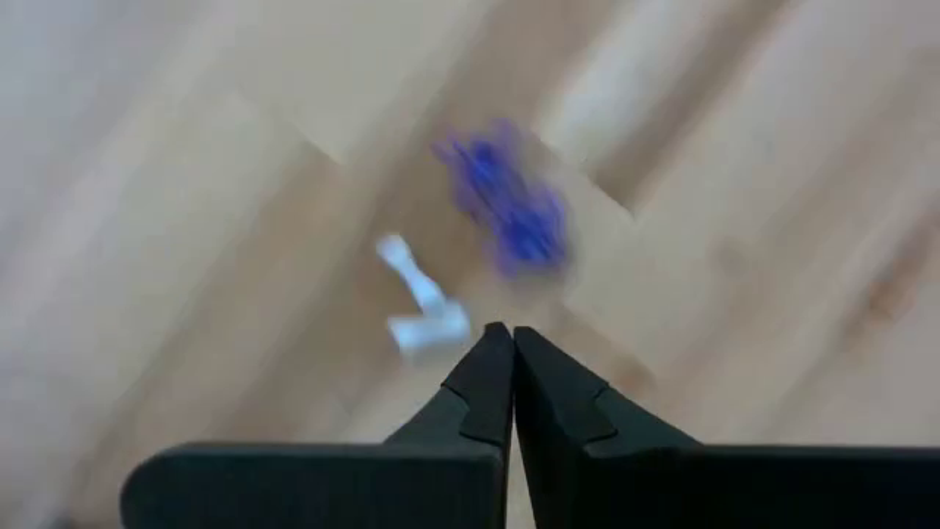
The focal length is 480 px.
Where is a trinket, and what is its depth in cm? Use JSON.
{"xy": [505, 199], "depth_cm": 16.1}
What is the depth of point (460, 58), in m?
0.155
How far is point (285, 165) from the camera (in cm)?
15.3
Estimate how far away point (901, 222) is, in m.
0.174
